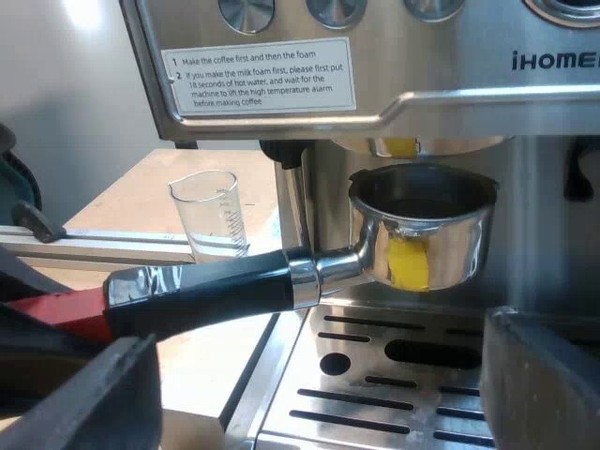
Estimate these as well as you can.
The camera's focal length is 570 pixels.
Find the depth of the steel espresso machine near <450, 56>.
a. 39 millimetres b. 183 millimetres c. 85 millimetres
b

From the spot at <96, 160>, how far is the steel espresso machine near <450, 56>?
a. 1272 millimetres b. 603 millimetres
a

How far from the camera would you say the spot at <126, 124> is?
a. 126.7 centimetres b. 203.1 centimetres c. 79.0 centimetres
a

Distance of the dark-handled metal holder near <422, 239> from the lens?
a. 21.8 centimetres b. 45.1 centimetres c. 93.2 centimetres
a

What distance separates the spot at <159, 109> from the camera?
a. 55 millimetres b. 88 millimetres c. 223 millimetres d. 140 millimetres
c

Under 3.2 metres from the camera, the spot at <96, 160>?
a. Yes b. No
a

